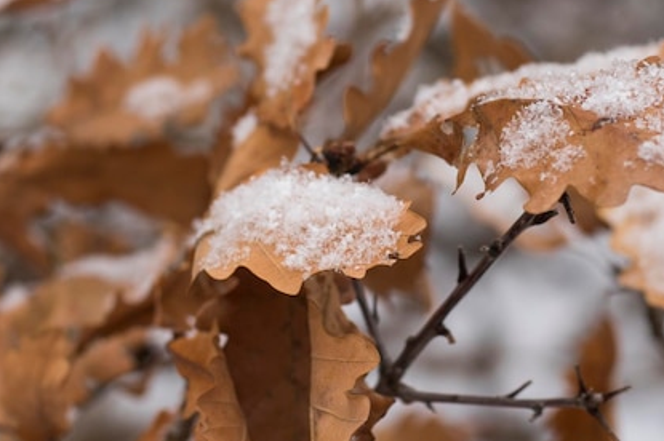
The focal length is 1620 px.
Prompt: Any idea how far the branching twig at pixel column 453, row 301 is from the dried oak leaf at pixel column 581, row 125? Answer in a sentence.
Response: The distance is about 5.8 centimeters.

